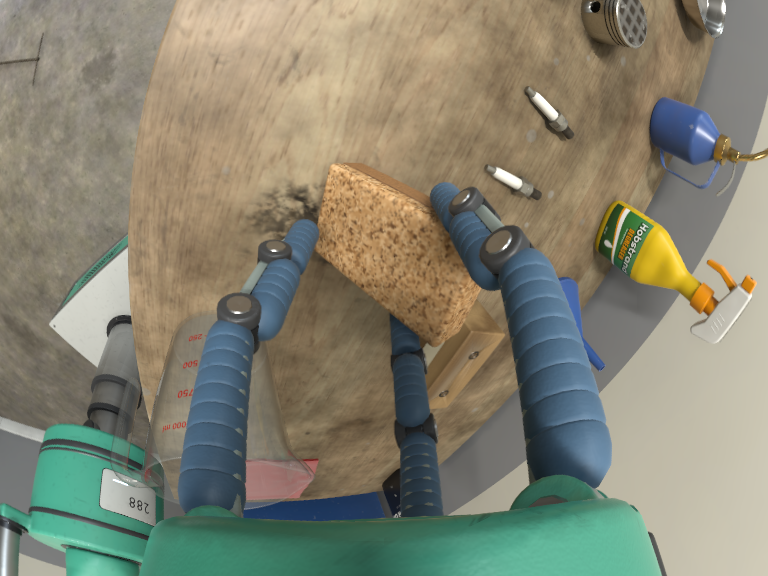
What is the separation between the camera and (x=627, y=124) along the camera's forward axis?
27.8cm

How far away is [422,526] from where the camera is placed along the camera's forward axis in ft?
0.076

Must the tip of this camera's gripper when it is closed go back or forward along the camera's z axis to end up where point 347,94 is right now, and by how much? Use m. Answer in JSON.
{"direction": "forward", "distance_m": 0.028}

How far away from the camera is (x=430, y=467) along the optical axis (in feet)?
0.368

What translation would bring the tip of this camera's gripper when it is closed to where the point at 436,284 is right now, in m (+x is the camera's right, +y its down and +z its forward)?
(0.025, 0.013, -0.013)

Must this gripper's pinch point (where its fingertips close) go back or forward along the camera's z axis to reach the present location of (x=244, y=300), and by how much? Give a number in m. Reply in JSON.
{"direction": "back", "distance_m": 0.069}

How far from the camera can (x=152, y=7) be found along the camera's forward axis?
0.525 meters

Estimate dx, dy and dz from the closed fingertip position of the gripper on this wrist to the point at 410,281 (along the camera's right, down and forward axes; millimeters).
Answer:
(13, 11, -2)

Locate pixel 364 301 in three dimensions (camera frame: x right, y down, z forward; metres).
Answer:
(-0.019, 0.013, 0.312)

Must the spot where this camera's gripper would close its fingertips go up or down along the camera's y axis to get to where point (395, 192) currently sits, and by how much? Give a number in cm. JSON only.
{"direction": "up", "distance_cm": 3.6}

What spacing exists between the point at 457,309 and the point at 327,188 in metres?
0.107

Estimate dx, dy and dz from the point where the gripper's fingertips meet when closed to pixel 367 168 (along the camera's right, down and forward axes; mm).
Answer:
(-10, -60, 25)

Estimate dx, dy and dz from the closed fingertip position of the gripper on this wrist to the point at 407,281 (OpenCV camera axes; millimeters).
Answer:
(12, 11, -1)

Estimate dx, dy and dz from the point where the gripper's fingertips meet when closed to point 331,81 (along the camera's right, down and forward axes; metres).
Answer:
(-0.036, -0.125, 0.019)

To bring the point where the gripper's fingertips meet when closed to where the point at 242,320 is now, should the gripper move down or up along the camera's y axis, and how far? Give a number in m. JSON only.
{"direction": "down", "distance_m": 0.025}

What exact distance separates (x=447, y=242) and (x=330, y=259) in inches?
3.46

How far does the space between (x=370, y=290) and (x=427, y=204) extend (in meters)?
0.060

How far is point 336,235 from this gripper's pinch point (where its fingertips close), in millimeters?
45

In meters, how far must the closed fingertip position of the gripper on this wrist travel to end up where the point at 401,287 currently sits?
0.017

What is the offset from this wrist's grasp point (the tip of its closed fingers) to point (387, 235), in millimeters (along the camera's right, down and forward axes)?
(2, -13, 1)
